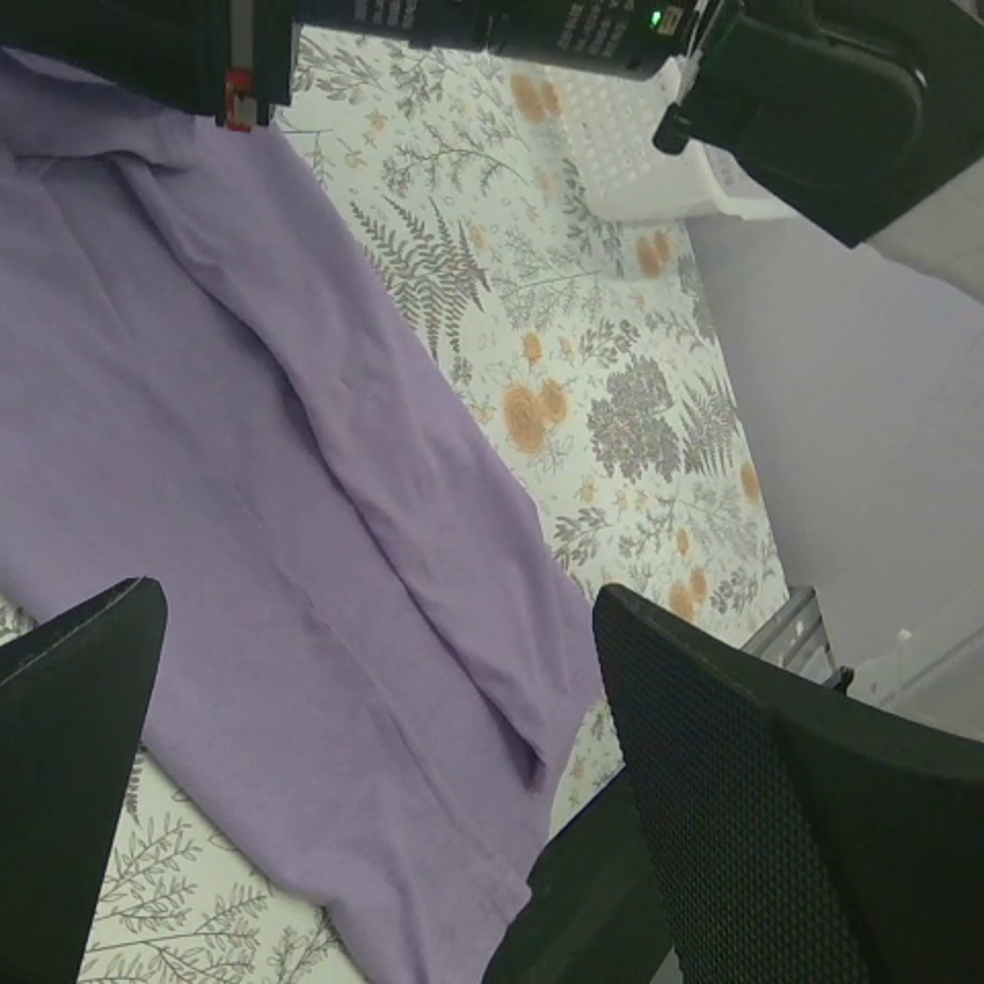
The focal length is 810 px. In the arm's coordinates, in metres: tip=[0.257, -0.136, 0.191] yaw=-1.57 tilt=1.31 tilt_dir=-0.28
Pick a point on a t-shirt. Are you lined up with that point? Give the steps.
T-shirt: at (232, 493)
Going straight down, the gripper lands at: (6, 667)
Gap right in the image ≈ 0.083 m
Gap up in the image ≈ 0.080 m
Image right, in the arm's axes = (cos(yaw), sin(yaw)) = (cos(-1.57), sin(-1.57)) = (0.001, -1.000)
Image up, in the arm's axes = (-sin(yaw), cos(yaw)) = (1.000, 0.001)
Move = gap right × image right + gap up × image up = 0.083 × (0.001, -1.000) + 0.080 × (1.000, 0.001) = (0.080, -0.083) m
Goal = tip + move = (0.257, -0.136) + (0.080, -0.083) = (0.337, -0.219) m
Distance to move = √(0.080² + (-0.083)²) = 0.115 m
Lined up (within 0.02 m)? 0.115 ≥ 0.02, so no
